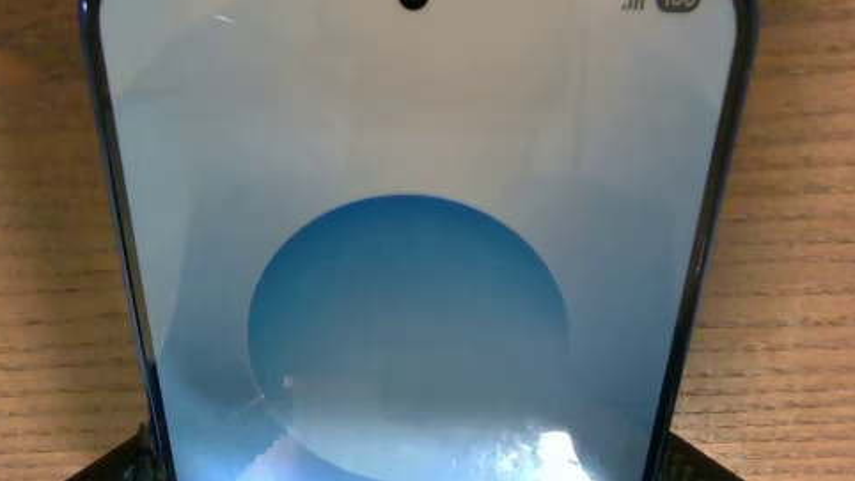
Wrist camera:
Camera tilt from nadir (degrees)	20
